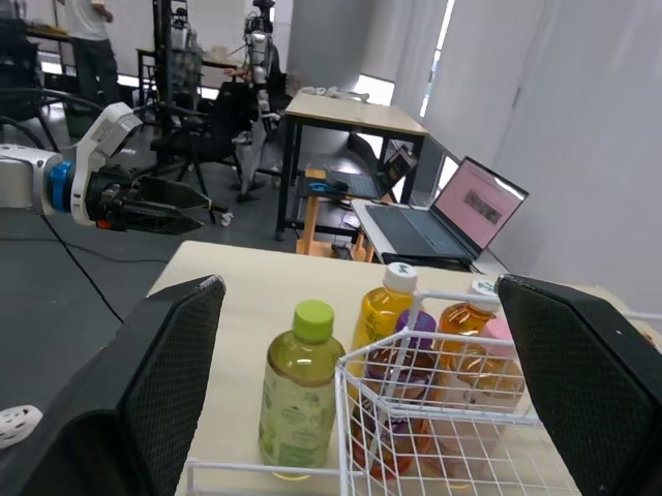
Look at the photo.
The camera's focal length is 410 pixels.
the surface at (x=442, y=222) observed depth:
126.5 cm.
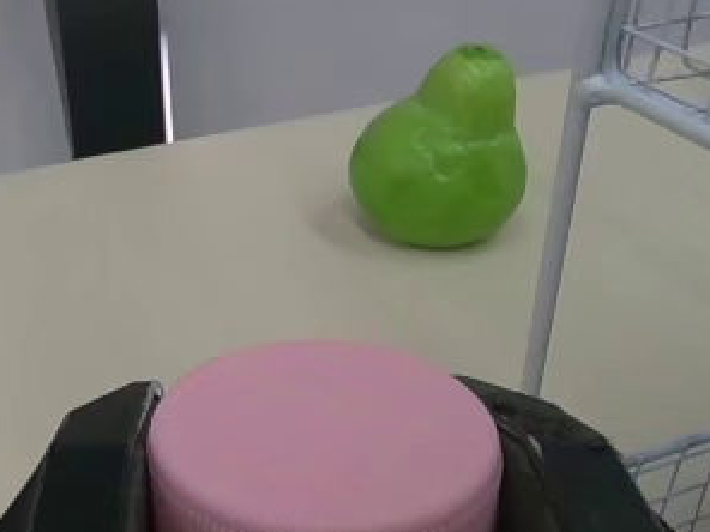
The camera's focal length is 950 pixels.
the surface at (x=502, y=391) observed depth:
9.1 cm.
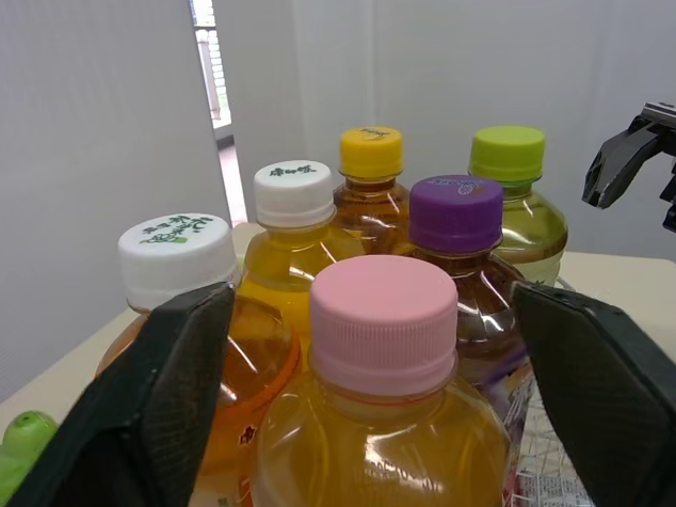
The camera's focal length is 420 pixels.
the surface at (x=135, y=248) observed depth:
10.7 cm.
